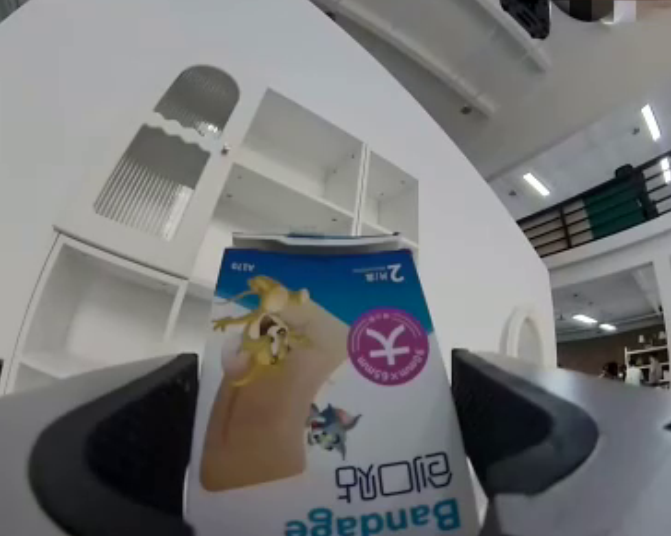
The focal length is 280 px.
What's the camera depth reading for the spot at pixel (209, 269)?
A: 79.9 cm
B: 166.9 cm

A

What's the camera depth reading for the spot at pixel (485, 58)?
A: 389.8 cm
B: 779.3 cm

A

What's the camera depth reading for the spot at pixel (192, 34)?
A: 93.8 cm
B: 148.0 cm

A

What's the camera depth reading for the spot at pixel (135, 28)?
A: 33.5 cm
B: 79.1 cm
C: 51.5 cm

B

